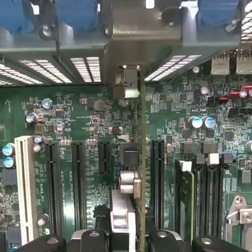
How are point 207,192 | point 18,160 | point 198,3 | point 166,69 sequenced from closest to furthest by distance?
point 198,3 → point 166,69 → point 18,160 → point 207,192

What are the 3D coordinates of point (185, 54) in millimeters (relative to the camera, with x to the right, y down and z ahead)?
(23, -28, 101)

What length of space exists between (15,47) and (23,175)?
123 millimetres

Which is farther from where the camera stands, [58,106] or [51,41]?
[58,106]

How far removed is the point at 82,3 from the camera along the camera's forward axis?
2.78 inches

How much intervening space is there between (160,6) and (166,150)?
132 millimetres

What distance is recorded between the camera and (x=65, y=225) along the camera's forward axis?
195 mm

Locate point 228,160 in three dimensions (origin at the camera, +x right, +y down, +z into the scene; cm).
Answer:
(7.4, 2.5, 18.4)

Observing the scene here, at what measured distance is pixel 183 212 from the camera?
0.19m

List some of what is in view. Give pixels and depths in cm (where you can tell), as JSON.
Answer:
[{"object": "gpu", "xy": [127, 194]}, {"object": "motherboard", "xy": [82, 110], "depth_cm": 19.2}]

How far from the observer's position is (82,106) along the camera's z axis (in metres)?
0.19

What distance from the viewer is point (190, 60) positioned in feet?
0.38

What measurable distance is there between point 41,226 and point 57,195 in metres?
0.03

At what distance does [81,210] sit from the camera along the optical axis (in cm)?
19.5

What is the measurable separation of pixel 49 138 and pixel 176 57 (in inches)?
4.85

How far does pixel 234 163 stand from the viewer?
0.20 m

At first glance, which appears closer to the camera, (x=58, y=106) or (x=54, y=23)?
(x=54, y=23)

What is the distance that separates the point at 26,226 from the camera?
181 mm
